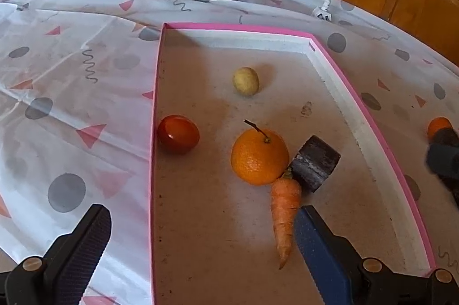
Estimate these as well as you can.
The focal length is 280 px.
Question: Any idea how wide the red tomato at [177, 132] is? A rough figure will do. Use a full sentence.
Answer: To fit around the red tomato at [177, 132], the fingers should spread 3 centimetres.

Question: Is the red tomato at [177, 132] farther from the camera than the pink-rimmed tray at [219, 283], or is it the other way around? Use a full sentence.
Answer: Measured from the camera, the farther of the red tomato at [177, 132] and the pink-rimmed tray at [219, 283] is the red tomato.

